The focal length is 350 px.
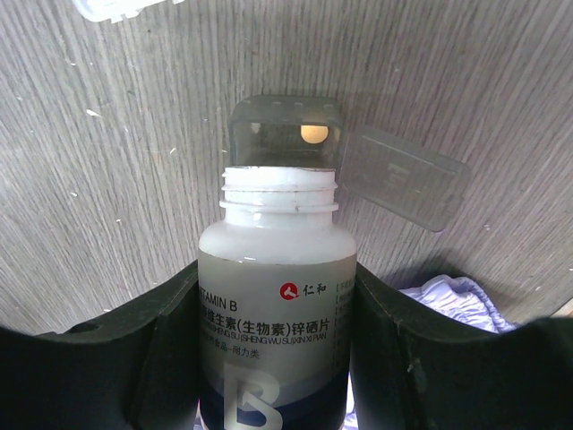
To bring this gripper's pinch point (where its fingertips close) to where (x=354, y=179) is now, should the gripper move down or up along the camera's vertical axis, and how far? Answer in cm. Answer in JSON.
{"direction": "up", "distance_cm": 3.5}

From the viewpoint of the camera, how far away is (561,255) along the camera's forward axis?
192mm

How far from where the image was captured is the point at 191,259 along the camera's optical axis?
20.1 centimetres

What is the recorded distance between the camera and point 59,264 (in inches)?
8.13

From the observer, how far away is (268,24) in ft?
0.367

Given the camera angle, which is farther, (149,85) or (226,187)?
(149,85)

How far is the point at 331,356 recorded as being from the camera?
0.327 feet

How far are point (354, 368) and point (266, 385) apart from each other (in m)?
0.031

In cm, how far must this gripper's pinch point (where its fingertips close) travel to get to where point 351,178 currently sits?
4.9

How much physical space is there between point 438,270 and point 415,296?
2.6 centimetres

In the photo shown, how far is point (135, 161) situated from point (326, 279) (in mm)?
103

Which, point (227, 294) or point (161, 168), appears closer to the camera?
point (227, 294)

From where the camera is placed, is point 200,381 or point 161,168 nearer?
point 200,381

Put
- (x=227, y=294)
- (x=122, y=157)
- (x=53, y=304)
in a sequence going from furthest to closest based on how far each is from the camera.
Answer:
1. (x=53, y=304)
2. (x=122, y=157)
3. (x=227, y=294)

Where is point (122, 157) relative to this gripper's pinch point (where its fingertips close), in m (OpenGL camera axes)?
(-0.066, 0.044, -0.001)

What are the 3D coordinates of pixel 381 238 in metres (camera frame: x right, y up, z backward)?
(0.053, -0.010, -0.185)

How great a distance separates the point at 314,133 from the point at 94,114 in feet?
0.282

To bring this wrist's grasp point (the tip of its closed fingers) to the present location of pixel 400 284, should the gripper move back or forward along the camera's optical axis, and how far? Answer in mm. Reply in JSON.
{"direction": "forward", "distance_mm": 64}

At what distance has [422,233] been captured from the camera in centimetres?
18.1

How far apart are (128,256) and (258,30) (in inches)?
5.65

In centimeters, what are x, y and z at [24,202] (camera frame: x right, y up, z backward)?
(-12.6, 0.8, -17.1)

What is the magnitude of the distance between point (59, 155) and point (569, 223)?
24.3 cm

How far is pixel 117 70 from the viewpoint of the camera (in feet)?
0.405

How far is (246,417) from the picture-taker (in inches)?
3.77

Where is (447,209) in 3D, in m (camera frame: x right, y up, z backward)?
(0.080, 0.005, -0.169)

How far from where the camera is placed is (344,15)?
11.0 centimetres

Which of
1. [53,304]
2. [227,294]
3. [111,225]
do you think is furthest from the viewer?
[53,304]
